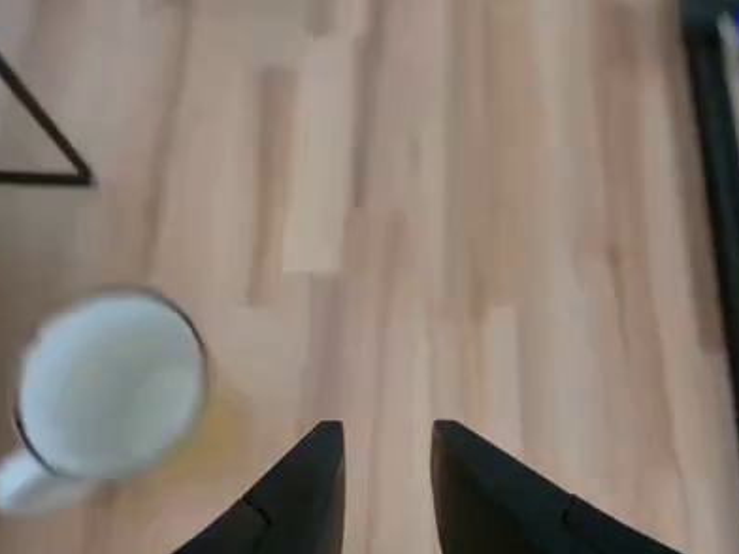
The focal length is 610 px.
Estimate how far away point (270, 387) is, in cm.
41.1
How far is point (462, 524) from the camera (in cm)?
8.8
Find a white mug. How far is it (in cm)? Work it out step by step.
Pixel: (114, 375)
Opposite edges: (49, 320), (122, 477)
Size in pixels = sqrt((122 - 49)**2 + (477 - 320)**2) = 173 px
Physical size ~ 8.8 cm
Depth = focal length * physical size / size in pixels = 610 * 8.8 / 173 = 31.0 cm
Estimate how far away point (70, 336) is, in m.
0.30
